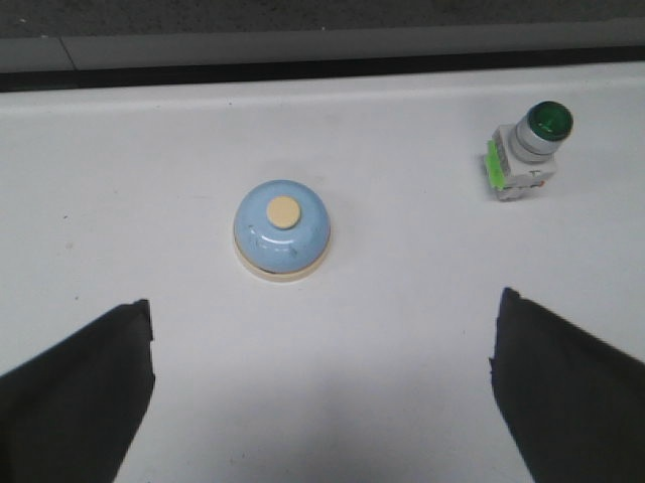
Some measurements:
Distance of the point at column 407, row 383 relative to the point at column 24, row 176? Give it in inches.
10.9 in.
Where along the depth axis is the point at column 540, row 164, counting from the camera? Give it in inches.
12.2 in.
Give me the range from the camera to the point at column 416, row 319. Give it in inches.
12.4 in.
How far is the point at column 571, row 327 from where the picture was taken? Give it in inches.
3.3 in.
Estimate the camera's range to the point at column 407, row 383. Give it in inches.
11.7 in.
